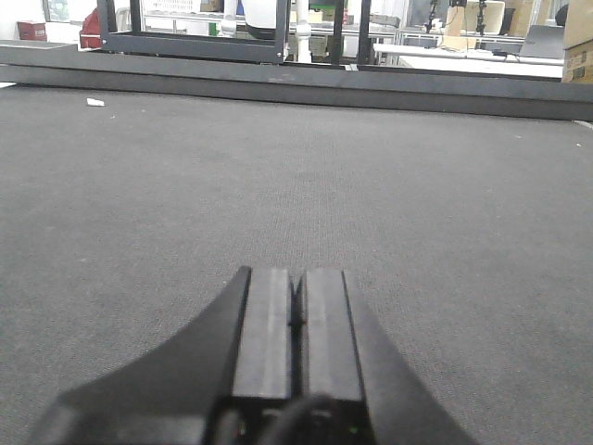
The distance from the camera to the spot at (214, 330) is 9 cm.
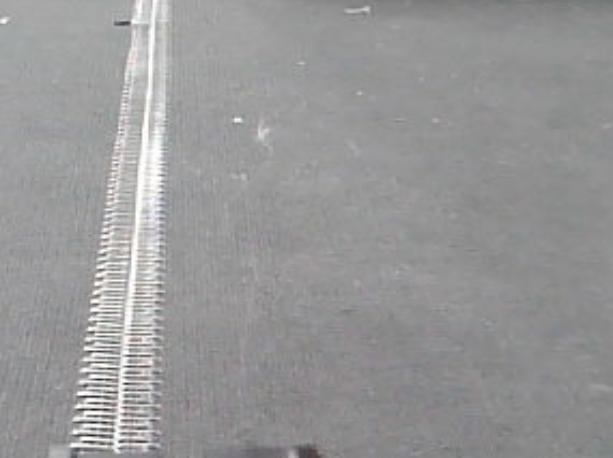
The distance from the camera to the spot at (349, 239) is 49 cm.
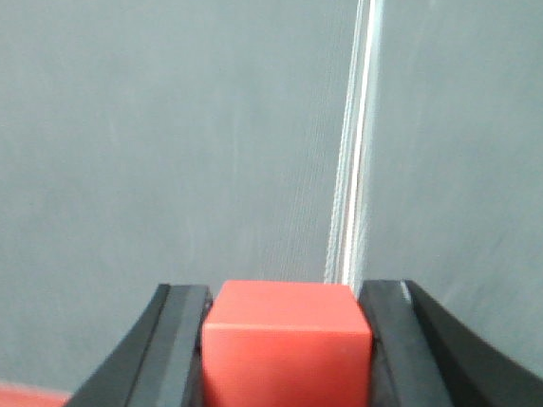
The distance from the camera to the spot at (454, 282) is 34 cm.
